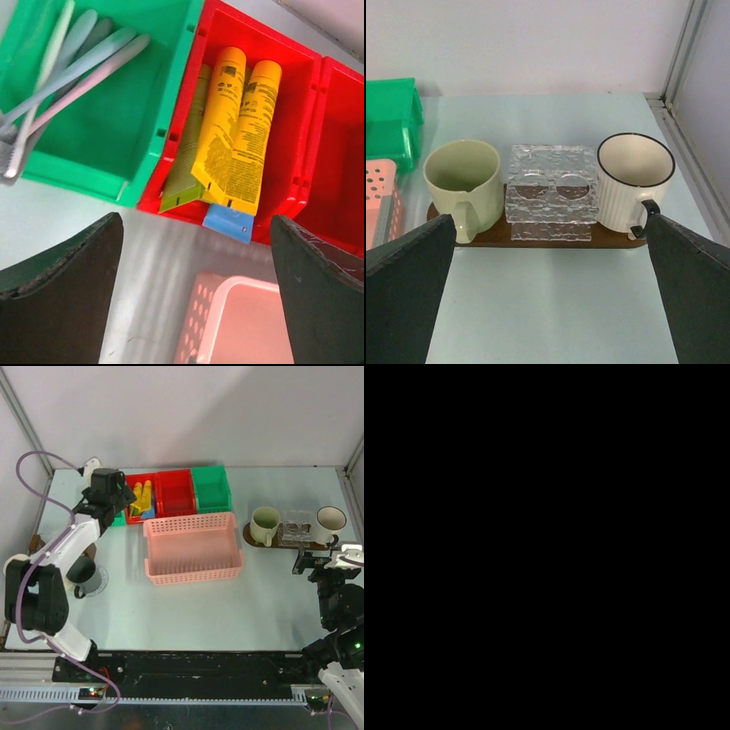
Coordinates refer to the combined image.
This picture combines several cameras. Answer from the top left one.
(1) how far do the fingers have to go forward to get to the red plastic bin at (293,144)
No need to be exact.
Solution: approximately 13cm
(2) My fingers vs the red plastic bin at (293,144): how far apart, left to right? No need to be exact.
Solution: right: 9cm
(3) the olive-green tube at (182,171) less than 7cm from the end effector fingertips
Solution: no
